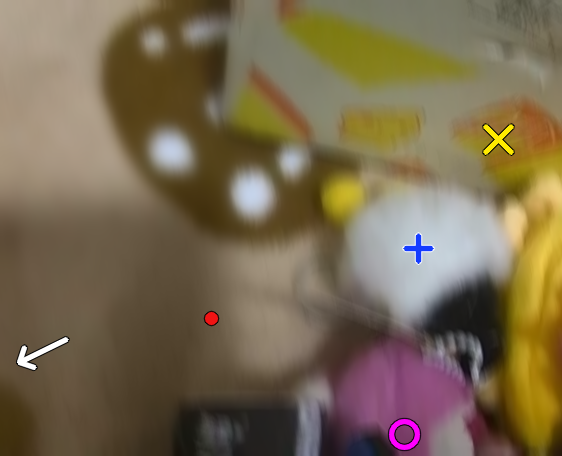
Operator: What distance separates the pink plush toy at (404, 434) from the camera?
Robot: 0.115 m
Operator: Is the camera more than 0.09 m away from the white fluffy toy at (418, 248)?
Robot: yes
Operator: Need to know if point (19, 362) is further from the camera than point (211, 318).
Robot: no
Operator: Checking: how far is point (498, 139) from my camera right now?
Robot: 0.156 m
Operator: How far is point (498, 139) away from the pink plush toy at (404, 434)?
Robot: 0.103 m
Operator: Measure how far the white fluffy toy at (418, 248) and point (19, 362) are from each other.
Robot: 0.124 m
